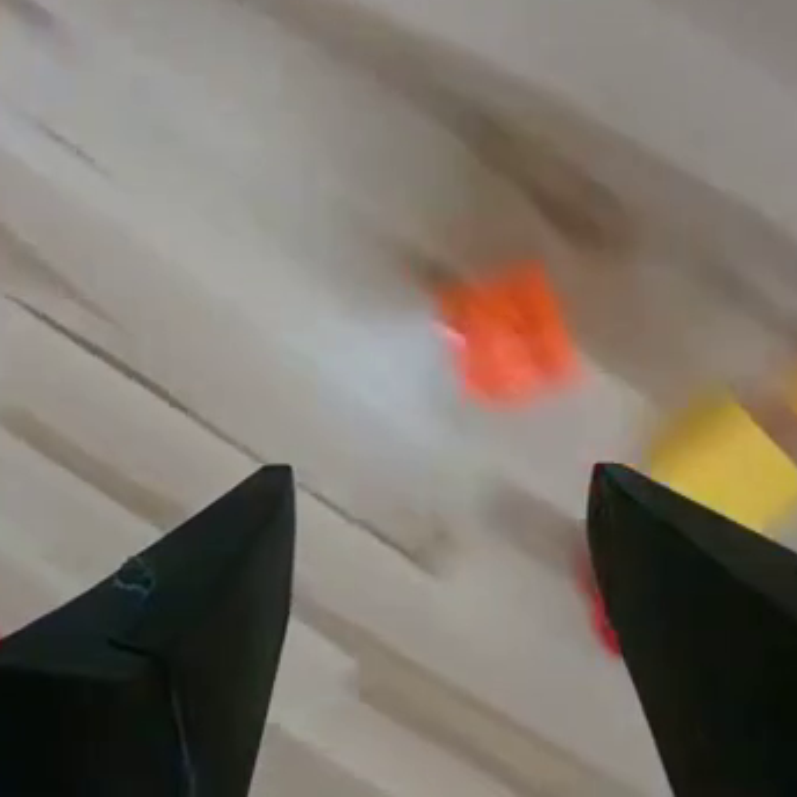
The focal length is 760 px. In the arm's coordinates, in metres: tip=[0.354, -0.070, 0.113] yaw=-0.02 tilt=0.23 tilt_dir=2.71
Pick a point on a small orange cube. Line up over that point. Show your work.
Small orange cube: pixel (506, 332)
Going straight down, the gripper lands at: (508, 344)
Error right in the picture ~ 0.000 m
Error up in the picture ~ 0.003 m
Picture right, in the arm's axes = (cos(yaw), sin(yaw)) = (cos(-0.02), sin(-0.02)) = (1.000, -0.020)
Picture up, in the arm's axes = (-sin(yaw), cos(yaw)) = (0.020, 1.000)
Move = error right * picture right + error up * picture up = 0.000 * (1.000, -0.020) + 0.003 * (0.020, 1.000) = (0.000, 0.003) m
Target = tip + move = (0.354, -0.070) + (0.000, 0.003) = (0.354, -0.067) m
Length of the move = sqrt(0.000**2 + 0.003**2) = 0.003 m
Lined up before moving (within 0.02 m)? 0.003 < 0.02, so yes
